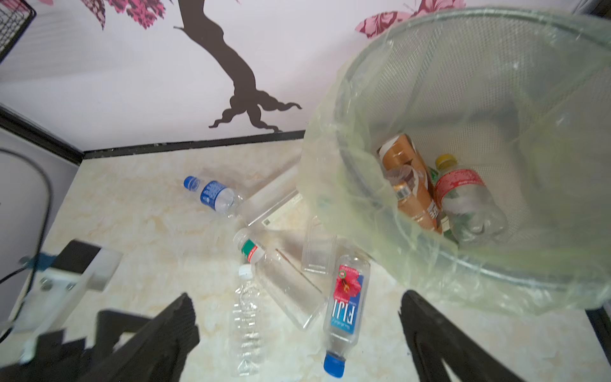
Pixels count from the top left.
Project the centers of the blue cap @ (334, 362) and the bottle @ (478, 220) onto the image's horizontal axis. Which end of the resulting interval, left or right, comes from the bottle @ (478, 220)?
right
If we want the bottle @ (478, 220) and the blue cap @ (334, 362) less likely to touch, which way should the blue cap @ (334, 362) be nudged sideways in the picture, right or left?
left
